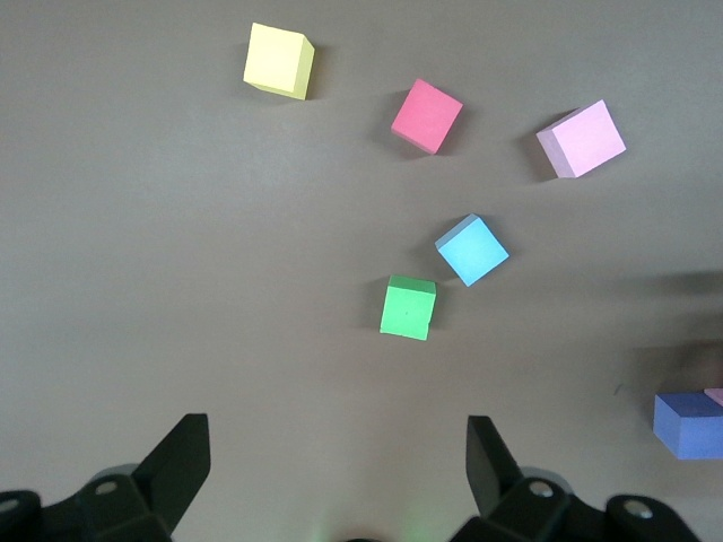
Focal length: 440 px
the point at column 497, row 180 distance from lens:
55.5cm
real distance the point at column 220, row 200 to the point at column 497, row 180:
36.7cm
the point at column 80, row 148 distance from viewpoint:
59.6cm
distance from camera to the point at column 674, row 247:
55.3cm
measured depth of the point at column 220, row 200:
59.5cm
